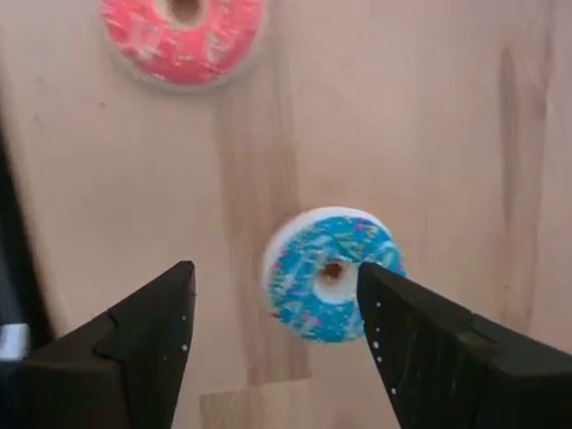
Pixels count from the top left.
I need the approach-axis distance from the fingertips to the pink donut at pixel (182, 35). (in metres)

Along where the gripper points, the separation between its tips and the pink donut at pixel (182, 35) is 0.021 metres.

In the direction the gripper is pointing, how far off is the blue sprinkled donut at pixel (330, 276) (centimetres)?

The axial distance from the jaws to the blue sprinkled donut at pixel (330, 276) is 1.9 centimetres.

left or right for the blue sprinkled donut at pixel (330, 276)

Horizontally, the blue sprinkled donut at pixel (330, 276) is offset from the gripper to the right.

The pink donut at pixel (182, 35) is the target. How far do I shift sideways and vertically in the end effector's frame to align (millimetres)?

The alignment correction needed for the pink donut at pixel (182, 35) in the gripper's frame is 28 millimetres left and 65 millimetres up.

